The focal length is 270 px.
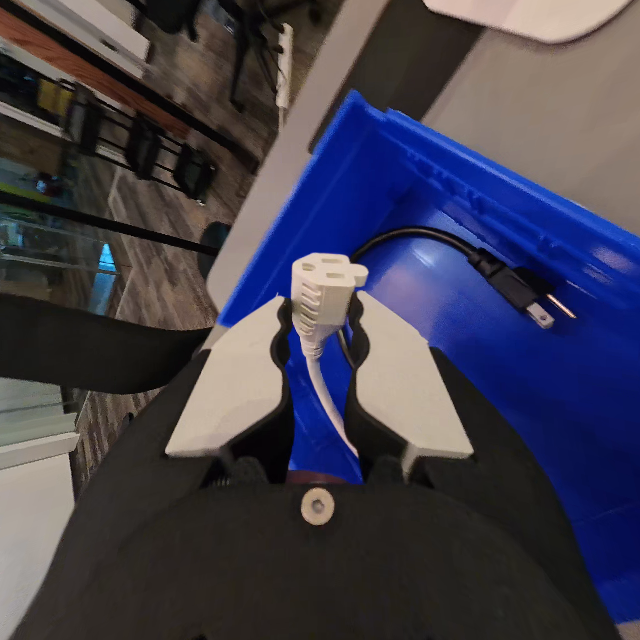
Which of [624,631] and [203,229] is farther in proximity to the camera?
[203,229]

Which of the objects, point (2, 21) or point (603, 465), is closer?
point (603, 465)

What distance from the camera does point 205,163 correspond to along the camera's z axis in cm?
172.3

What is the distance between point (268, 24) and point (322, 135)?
73.25 inches

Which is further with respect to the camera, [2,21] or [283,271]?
[2,21]

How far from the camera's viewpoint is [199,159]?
1734 mm

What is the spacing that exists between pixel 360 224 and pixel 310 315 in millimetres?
160

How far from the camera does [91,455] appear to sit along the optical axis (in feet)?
11.017

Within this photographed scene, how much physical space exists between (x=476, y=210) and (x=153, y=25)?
13.274 ft

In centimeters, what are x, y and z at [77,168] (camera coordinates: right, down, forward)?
(-368.9, -231.0, 408.4)

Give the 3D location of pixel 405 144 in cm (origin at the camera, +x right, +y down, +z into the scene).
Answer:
(5.4, -11.2, 17.1)

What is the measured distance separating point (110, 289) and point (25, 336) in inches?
117.53

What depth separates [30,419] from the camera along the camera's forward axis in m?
3.609

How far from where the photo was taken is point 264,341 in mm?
94

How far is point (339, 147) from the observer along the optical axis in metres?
0.191

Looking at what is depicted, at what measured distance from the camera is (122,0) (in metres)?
2.601

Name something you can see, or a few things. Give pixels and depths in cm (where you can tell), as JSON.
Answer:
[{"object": "blue bin", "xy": [502, 363], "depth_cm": 20.0}, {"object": "white cord", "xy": [323, 295]}, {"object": "pronged plug", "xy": [512, 284], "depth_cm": 17.9}]

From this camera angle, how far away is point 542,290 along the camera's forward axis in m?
0.172
